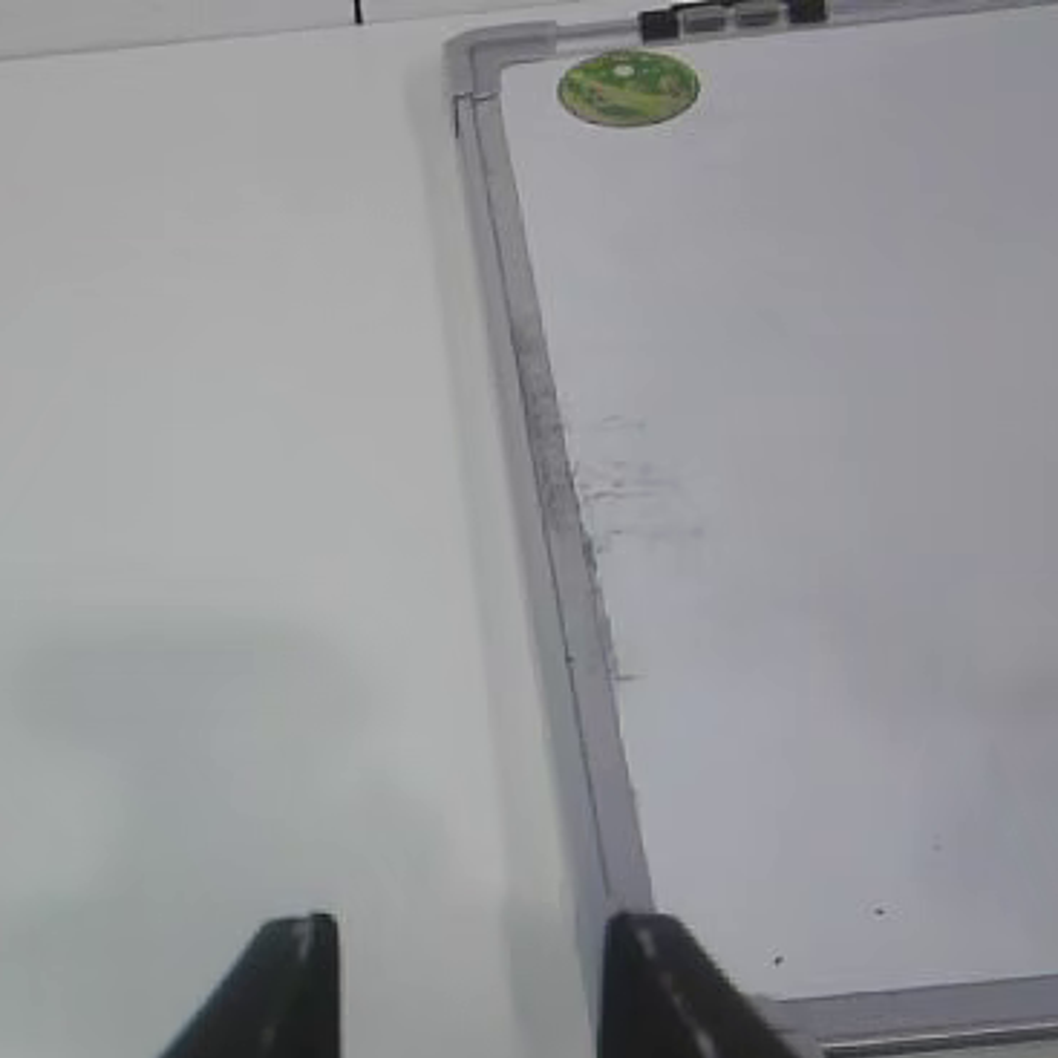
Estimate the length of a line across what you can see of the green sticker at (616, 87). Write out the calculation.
Physical span ≈ 5.3 cm
Opposite edges: (560, 87), (699, 87)
Apparent span = 699 − 560 = 139 px
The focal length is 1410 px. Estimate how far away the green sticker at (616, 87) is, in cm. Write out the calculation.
Depth = focal length × physical span ÷ apparent span = 1410 × 5.3 ÷ 139 = 53.8 cm
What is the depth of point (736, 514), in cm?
41.1
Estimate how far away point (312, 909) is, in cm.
34.7
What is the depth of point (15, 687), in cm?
39.8
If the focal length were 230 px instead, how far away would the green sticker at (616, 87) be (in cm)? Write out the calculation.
Depth = focal length × physical span ÷ apparent span = 230 × 5.3 ÷ 139 = 8.8 cm
